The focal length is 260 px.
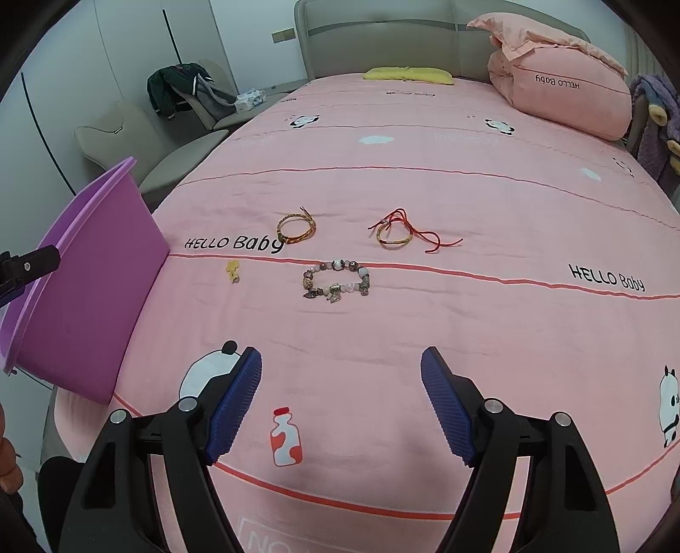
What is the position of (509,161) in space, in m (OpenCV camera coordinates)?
(0.355, -0.272, 0.418)

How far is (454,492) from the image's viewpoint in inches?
5.80

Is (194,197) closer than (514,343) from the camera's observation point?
No

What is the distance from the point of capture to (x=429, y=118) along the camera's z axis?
0.594 meters

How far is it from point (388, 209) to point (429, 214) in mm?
60

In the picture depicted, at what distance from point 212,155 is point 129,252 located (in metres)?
0.516

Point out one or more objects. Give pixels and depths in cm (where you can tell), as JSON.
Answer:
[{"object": "braided gold bracelet", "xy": [296, 230]}, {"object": "yellow pillow", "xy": [408, 75], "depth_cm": 97.5}, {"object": "red-cord bracelet", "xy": [400, 234]}, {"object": "pink bedspread", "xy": [425, 170], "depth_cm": 41.6}, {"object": "beaded charm bracelet", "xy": [338, 279]}, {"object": "small yellow charm", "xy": [233, 271], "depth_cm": 32.7}]

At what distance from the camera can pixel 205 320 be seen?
28.8cm

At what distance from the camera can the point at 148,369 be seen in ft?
0.841

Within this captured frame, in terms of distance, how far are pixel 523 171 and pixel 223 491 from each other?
676mm

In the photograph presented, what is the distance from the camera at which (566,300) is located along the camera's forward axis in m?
0.227

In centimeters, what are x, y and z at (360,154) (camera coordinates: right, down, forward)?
(3.8, -27.8, 48.3)

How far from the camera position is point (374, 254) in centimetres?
31.1

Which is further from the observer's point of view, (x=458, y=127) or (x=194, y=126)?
(x=194, y=126)

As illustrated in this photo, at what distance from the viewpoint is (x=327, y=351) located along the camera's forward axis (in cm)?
24.5

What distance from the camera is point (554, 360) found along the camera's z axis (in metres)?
0.193

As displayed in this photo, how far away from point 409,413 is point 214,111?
61.71 inches

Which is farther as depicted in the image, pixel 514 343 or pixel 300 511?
pixel 514 343
